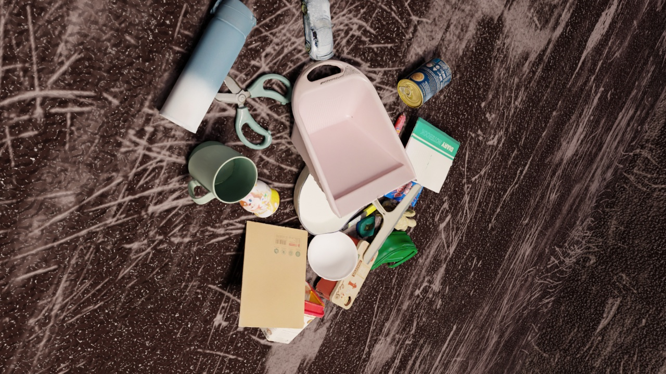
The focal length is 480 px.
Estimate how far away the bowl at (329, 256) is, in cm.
112.2
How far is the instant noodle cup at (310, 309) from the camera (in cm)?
107.5
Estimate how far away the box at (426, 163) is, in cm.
127.0
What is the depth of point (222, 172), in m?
0.775
